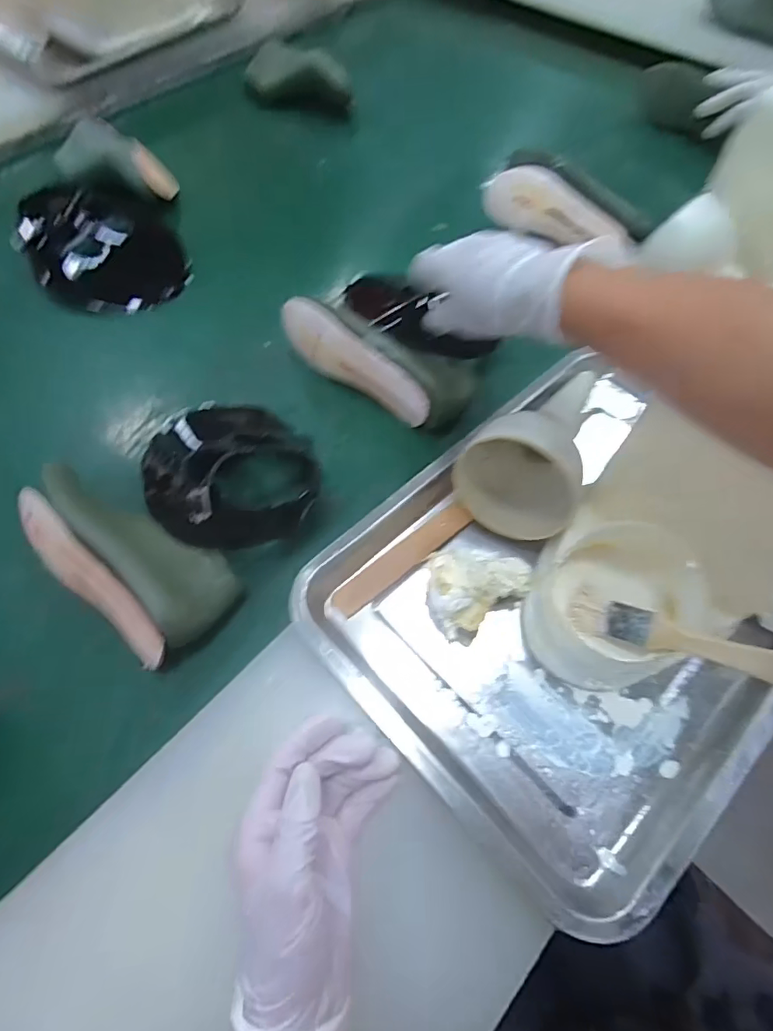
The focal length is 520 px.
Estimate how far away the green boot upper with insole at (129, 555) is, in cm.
43.0
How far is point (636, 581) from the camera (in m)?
0.322
